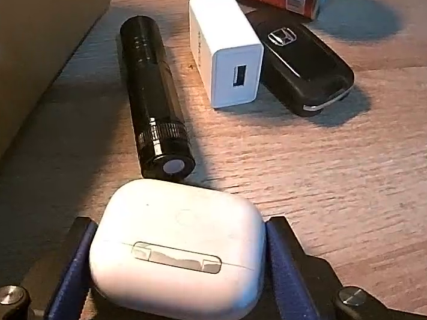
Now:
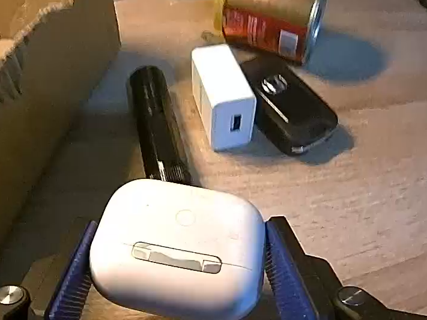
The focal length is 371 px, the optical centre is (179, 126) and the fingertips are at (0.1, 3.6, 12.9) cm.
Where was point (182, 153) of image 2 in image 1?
[177, 110]
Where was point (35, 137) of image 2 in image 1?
[8, 92]
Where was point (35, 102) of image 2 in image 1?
[9, 51]
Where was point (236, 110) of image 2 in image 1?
[240, 60]
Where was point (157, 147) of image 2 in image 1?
[149, 103]
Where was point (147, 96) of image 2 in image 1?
[138, 47]
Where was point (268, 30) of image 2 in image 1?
out of view
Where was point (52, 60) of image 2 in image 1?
[30, 2]
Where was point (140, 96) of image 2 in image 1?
[131, 48]
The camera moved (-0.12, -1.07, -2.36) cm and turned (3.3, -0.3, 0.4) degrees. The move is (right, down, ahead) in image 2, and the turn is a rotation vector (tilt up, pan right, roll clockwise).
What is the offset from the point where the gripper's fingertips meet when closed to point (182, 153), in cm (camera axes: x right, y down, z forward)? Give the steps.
In image 1: (177, 110)
Lens distortion: small
With the camera's turn undone = (177, 110) rotated by (-3.3, 0.3, -0.4) degrees = (179, 131)
Shift in y = 131 − 153 = -22 px
Pixels from centre = 131 − 126 = 5 px
Depth = (focal length × move down − pixels from centre × move ahead) / shift = (371 × (-1.07) − 5 × (-2.36)) / (-22) = (-396.97 − (-11.8)) / (-22) = -385.17 / (-22) = 17.5 cm
Right of the camera = (x − centre x) × depth / focal length = (182 − 179) × 17.5 / 371 = 0.1 cm
Down from the camera = (y − centre y) × depth / focal length = (153 − 126) × 17.5 / 371 = 1.3 cm
From the fingertips = (right, down, depth) − fingertips = (0.1, 1.3, 17.5) − (0.1, 3.6, 12.9) = (0.0, -2.3, 4.6) cm
Between the fingers? no
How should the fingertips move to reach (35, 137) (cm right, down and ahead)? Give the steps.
In image 1: (8, 92)
Lens distortion: too large to triangulate
Depth by eye ≈ 15.7 cm
Right of the camera ≈ -6.5 cm
Down from the camera ≈ 0.5 cm
From the fingertips = (right, down, depth) − fingertips = (-6.5, 0.5, 15.7) − (0.1, 3.6, 12.9) = (-6.6, -3.1, 2.8) cm
Between the fingers? no
